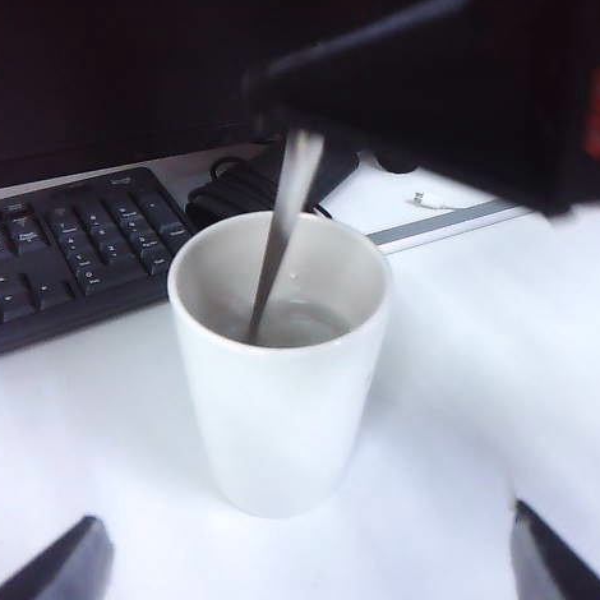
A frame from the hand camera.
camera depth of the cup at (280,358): 18.3 cm
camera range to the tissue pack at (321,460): Not found
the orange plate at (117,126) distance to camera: Not found
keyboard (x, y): (59,255)
